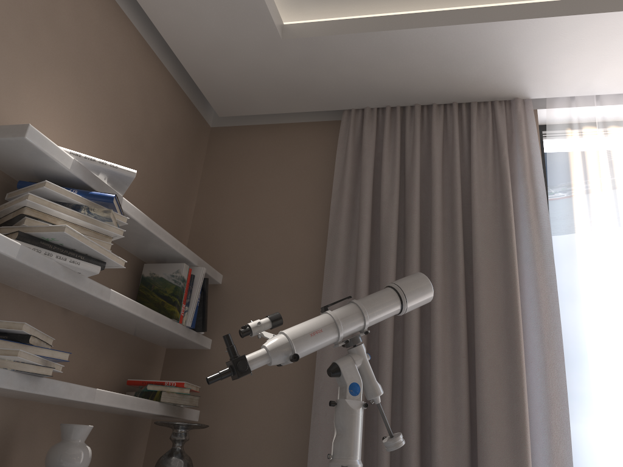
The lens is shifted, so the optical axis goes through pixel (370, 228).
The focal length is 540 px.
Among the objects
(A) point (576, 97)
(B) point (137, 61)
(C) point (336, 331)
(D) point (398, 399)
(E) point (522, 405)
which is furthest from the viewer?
(A) point (576, 97)

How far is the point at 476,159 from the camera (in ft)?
8.51

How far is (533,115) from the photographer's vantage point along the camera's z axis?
8.83ft

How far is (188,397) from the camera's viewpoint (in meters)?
2.24

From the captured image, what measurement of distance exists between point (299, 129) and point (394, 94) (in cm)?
59

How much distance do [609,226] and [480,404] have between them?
105cm

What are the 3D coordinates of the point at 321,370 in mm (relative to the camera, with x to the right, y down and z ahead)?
(-213, 620, 2329)

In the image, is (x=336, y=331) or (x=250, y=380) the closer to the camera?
(x=336, y=331)

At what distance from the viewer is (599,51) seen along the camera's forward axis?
94.5 inches

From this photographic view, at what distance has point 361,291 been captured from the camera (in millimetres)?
2389

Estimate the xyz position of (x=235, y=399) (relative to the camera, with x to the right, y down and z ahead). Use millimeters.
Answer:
(-620, 783, 2449)

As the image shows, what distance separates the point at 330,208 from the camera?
2680 mm

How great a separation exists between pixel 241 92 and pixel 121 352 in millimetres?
1403

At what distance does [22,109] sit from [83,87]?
0.33 meters

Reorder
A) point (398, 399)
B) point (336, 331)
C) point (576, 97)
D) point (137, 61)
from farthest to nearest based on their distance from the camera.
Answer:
1. point (576, 97)
2. point (137, 61)
3. point (398, 399)
4. point (336, 331)

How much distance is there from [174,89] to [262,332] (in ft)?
5.36

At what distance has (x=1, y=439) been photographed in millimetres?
1673

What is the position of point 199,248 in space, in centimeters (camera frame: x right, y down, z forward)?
(-89, 11, 280)

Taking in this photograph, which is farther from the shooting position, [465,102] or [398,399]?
[465,102]

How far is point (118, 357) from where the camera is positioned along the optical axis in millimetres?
2247

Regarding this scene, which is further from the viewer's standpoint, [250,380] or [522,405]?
[250,380]

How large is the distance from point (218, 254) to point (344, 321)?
1296 mm

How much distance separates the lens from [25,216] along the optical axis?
1571 mm
